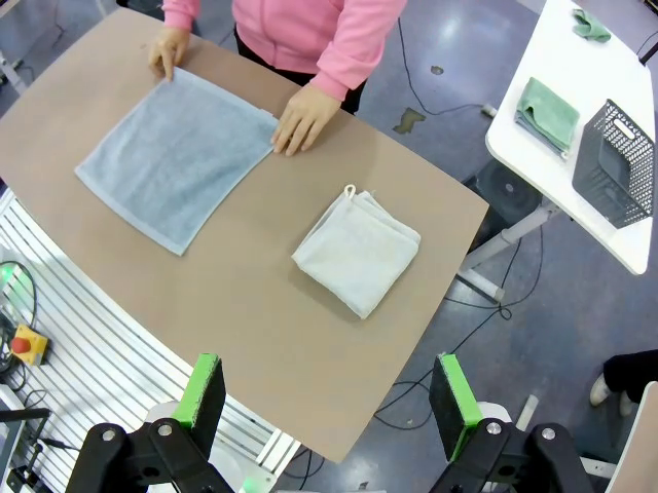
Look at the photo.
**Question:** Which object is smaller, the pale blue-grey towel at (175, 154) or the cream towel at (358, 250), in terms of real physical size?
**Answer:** The cream towel.

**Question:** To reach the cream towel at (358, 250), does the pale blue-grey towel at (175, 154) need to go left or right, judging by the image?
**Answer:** Right.

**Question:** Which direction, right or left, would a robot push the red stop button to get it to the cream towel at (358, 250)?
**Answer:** Right.

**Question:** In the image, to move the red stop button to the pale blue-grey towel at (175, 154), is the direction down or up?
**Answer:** Up.

